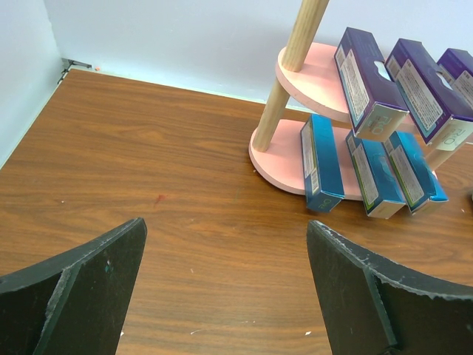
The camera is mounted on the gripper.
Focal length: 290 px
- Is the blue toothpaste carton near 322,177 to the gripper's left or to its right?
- Right.
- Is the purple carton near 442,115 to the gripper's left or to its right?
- Right.
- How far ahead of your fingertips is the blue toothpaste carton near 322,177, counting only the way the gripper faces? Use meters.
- It's 0.22 meters.
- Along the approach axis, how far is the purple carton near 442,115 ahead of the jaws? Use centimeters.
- Roughly 19 centimeters ahead of the tips.
